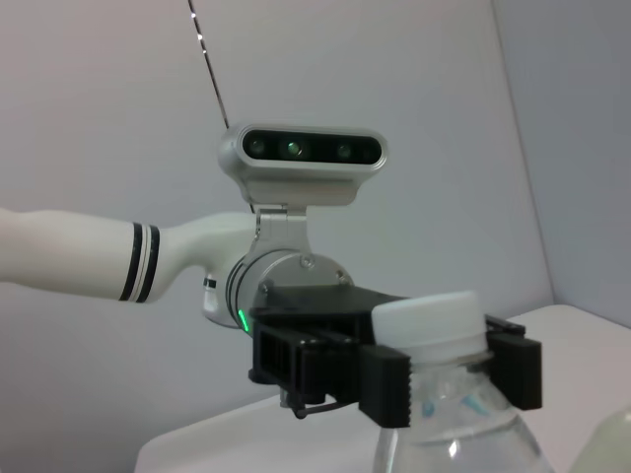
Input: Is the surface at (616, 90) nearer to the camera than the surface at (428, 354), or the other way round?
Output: The surface at (428, 354)
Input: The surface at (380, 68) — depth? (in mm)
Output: 775 millimeters
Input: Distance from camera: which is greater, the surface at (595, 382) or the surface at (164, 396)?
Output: The surface at (164, 396)
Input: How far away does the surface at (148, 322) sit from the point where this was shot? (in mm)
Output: 758 millimeters
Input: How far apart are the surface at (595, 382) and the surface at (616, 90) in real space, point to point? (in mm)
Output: 298 millimeters
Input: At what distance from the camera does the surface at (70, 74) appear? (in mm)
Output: 704 millimeters
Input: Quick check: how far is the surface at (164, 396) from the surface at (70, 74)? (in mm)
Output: 412 millimeters
